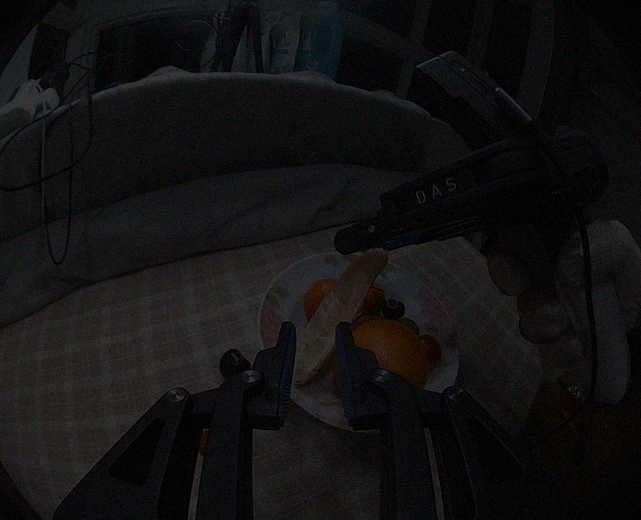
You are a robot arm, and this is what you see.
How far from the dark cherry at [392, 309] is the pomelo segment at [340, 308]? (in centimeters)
A string stretched from the pomelo segment at [340, 308] to the dark cherry at [392, 309] would measure 7.5 centimeters.
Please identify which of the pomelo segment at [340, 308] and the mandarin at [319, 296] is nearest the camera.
Of the pomelo segment at [340, 308] and the mandarin at [319, 296], the lower depth value goes to the pomelo segment.
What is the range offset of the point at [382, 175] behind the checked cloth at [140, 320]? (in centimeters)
How much farther the point at [382, 175] is than the checked cloth at [140, 320] from the camera: 19.1 centimeters.
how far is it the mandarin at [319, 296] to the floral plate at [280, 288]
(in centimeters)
Going straight from the mandarin at [319, 296] to the floral plate at [280, 288] covers 3.5 centimeters.
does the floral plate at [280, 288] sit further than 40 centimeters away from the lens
No
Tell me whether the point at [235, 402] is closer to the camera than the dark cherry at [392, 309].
Yes
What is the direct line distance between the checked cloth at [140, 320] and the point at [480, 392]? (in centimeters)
The straight-line distance between the checked cloth at [140, 320] and the point at [480, 392] is 34.0 centimeters.
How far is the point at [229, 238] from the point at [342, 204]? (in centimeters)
The actual distance between the point at [229, 238] and the point at [342, 204] is close to 16.6 centimeters.
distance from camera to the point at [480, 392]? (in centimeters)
The point at [480, 392] lies at roughly 18.4 centimeters from the camera.
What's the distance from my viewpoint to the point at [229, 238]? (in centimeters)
The camera is separated from the point at [229, 238] by 27.0 centimeters.
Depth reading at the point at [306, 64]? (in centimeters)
The range from the camera to the point at [306, 64] is 49.0 centimeters.
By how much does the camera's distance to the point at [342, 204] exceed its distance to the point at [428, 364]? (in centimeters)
In this image, the point at [342, 204] is behind the point at [428, 364] by roughly 21.2 centimeters.
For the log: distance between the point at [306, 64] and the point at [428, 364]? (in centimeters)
In the real scene, the point at [306, 64] and the point at [428, 364] are separated by 69.9 centimeters, point to point.
